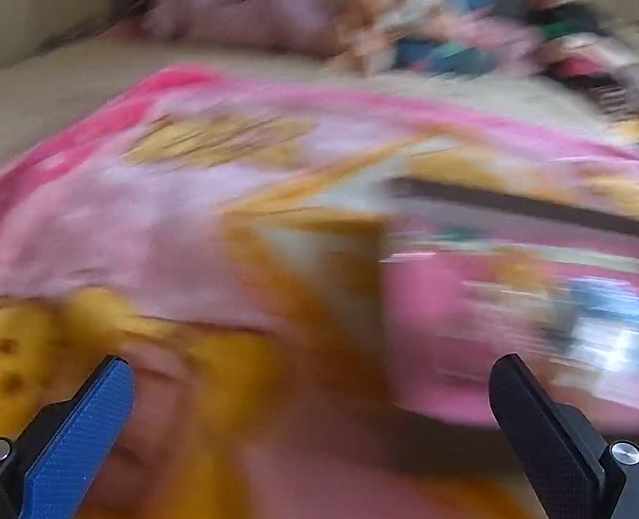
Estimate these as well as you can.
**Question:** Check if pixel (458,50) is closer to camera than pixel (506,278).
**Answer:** no

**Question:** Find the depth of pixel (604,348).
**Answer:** Somewhere near 19.0 cm.

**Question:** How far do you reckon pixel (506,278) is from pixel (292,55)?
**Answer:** Estimated: 107.9 cm.

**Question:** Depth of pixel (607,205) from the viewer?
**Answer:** Roughly 43.7 cm.

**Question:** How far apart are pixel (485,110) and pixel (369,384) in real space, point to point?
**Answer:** Close to 76.9 cm.

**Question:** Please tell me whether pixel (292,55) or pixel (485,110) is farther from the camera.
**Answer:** My answer is pixel (292,55).

